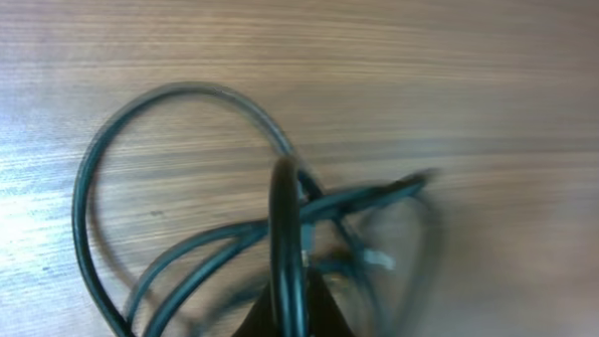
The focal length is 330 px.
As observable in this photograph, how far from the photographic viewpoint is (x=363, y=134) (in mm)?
202

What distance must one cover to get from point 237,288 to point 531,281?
0.654ft

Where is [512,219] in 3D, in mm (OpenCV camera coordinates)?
(147, 36, 224)

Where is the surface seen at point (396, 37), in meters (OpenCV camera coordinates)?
(0.065, -0.087, 0.217)

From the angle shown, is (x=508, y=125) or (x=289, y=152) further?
(x=508, y=125)

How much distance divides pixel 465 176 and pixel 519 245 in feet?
0.21

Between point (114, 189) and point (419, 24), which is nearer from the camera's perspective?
point (114, 189)

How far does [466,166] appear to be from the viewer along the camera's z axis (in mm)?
219

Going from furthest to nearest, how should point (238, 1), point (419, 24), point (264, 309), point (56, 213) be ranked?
point (419, 24) > point (238, 1) > point (56, 213) > point (264, 309)

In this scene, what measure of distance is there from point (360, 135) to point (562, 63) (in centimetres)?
18.8

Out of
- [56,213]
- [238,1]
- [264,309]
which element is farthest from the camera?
[238,1]

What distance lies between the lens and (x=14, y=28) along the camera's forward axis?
161 mm

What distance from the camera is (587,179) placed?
24.6cm

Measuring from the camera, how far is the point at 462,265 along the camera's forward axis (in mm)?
210

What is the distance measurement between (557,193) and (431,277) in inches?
4.83

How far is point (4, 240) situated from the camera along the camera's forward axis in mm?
150

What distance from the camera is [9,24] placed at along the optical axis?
0.525ft

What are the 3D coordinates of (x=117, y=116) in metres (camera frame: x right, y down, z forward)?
(-0.094, -0.027, 0.168)

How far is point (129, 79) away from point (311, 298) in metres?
0.16

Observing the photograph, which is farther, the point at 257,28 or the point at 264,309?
the point at 257,28

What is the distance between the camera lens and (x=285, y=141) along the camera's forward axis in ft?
0.62

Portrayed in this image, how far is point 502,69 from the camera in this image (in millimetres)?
237

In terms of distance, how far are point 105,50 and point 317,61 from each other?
117 mm
